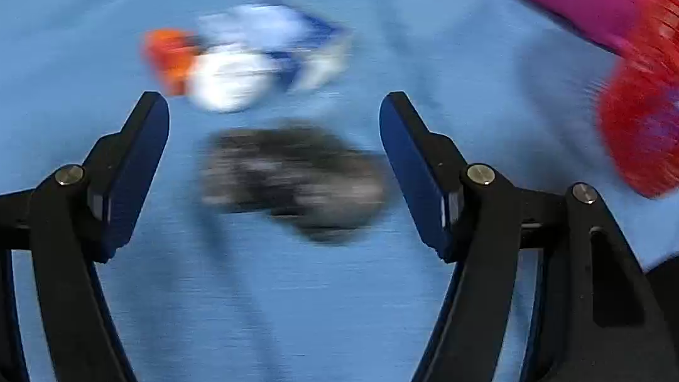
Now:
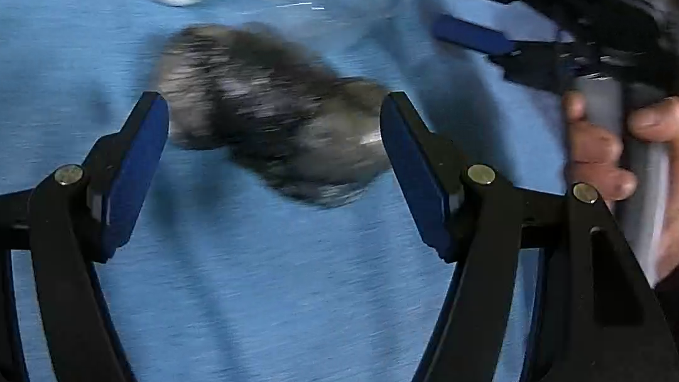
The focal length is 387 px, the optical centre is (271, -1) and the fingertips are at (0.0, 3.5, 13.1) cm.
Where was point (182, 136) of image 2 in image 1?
[229, 204]
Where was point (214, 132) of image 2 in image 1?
[255, 200]
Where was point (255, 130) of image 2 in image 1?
[285, 194]
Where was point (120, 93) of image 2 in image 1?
[180, 181]
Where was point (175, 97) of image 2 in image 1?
[220, 179]
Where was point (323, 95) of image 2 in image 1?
[338, 163]
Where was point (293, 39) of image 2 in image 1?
[315, 124]
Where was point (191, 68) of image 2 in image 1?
[228, 158]
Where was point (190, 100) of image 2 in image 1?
[231, 180]
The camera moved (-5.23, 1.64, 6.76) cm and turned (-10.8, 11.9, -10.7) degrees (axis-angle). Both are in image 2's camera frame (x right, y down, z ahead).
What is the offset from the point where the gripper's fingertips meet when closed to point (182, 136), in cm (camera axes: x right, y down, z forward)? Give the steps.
Same point in image 1: (229, 204)
Lens distortion: noticeable, but triangulation still works here
Without the rotation = (229, 204) rotated by (10.8, -11.9, 10.7) degrees = (121, 108)
Disparity in x = 121 − 182 = -61 px
Pixels from centre = 121 − 271 = -150 px
Depth = (focal length × move right − pixels from centre × move ahead) ÷ disparity = (387 × (-5.23) − (-150) × 6.76) ÷ (-61) = (-2024.01 − (-1014)) ÷ (-61) = -1010.01 ÷ (-61) = 16.6 cm
Right of the camera ≈ -4.1 cm
Down from the camera ≈ 6.3 cm
Offset = (right, down, depth) − fingertips = (-4.1, 6.3, 16.6) − (0.0, 3.5, 13.1) = (-4.1, 2.8, 3.5) cm
Between the fingers? no
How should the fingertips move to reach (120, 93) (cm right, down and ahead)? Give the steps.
Same point in image 1: (180, 181)
Lens distortion: too large to triangulate
Depth ≈ 17.4 cm
Right of the camera ≈ -7.4 cm
Down from the camera ≈ 4.6 cm
Offset = (right, down, depth) − fingertips = (-7.4, 4.6, 17.4) − (0.0, 3.5, 13.1) = (-7.4, 1.1, 4.3) cm
Between the fingers? no
